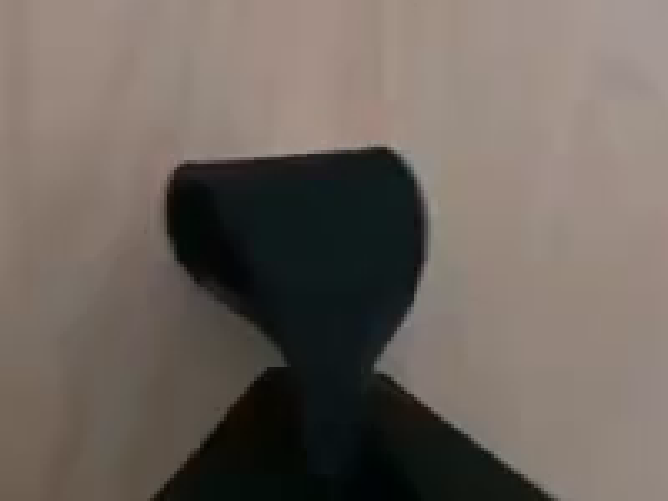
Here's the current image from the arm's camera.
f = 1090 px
Quick one: depth of the small black clip at 295,238? Reply in plain English.
In this image, the depth of the small black clip at 295,238 is roughly 9.7 cm.

Find the depth of point 352,182. Reply in plain English.
In camera coordinates, point 352,182 has a depth of 10.2 cm.

please estimate depth for point 282,192
Reply in plain English.
The camera is separated from point 282,192 by 9.9 cm.

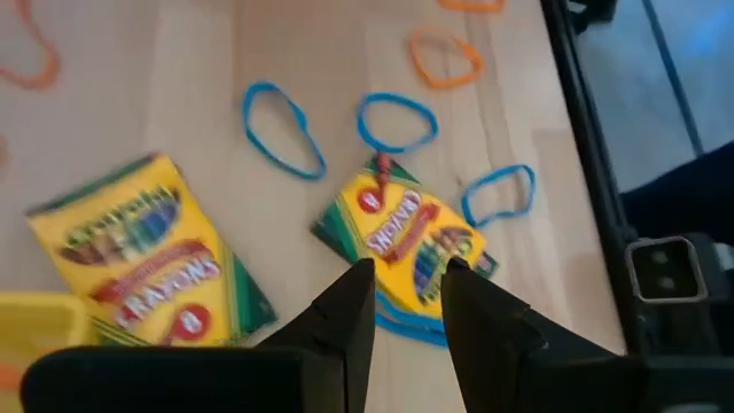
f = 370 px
Quick one: depth of the crayon box at 404,239? Reply in plain English.
In this image, the depth of the crayon box at 404,239 is roughly 23.3 cm.

Find the depth of point 188,306. Reply in plain English.
In camera coordinates, point 188,306 has a depth of 18.2 cm.

please estimate depth for point 130,270
Reply in plain English.
The camera is separated from point 130,270 by 18.0 cm.

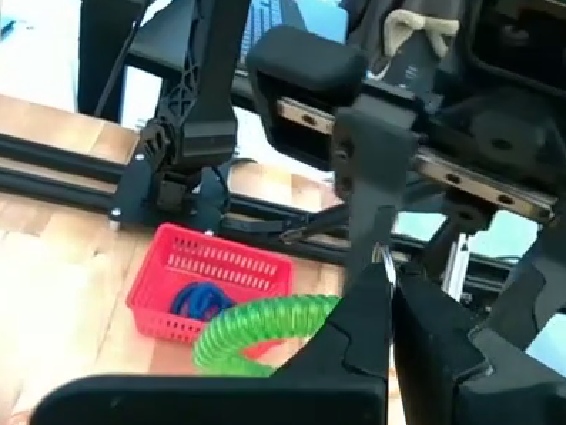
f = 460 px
Quick one: depth of point 278,290? Reply in plain English.
In this image, the depth of point 278,290 is roughly 54.4 cm.

Find the depth of point 308,325. Reply in plain English.
In camera coordinates, point 308,325 has a depth of 11.1 cm.

please estimate depth for point 204,70
Reply in plain English.
The camera is separated from point 204,70 by 45.2 cm.

